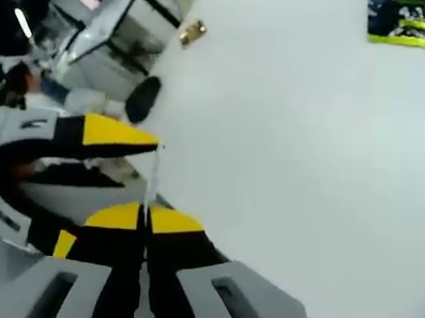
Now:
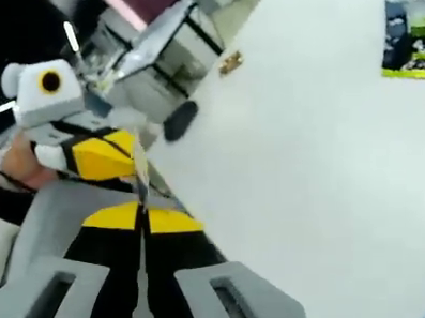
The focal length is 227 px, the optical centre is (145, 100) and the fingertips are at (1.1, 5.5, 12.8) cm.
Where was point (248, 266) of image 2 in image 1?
[249, 265]
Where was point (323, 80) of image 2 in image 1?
[302, 48]
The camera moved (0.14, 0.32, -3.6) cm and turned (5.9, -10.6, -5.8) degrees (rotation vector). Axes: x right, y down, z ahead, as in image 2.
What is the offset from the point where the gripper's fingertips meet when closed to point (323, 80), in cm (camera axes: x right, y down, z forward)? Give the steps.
Match in image 1: (302, 48)
Lens distortion: too large to triangulate
Depth ≈ 22.3 cm
Right of the camera ≈ 22.8 cm
Down from the camera ≈ -2.5 cm
From the fingertips = (right, down, depth) - fingertips = (22.8, -2.5, 22.3) - (1.1, 5.5, 12.8) = (21.7, -8.0, 9.5) cm
Between the fingers? no
